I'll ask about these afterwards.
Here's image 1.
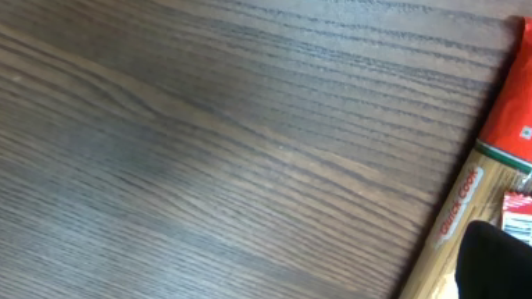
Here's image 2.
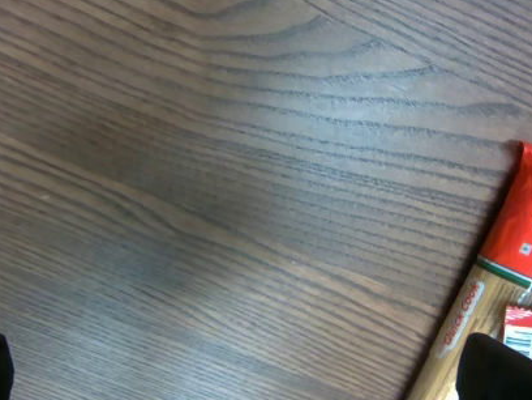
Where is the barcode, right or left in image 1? right
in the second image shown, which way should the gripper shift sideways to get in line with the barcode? right
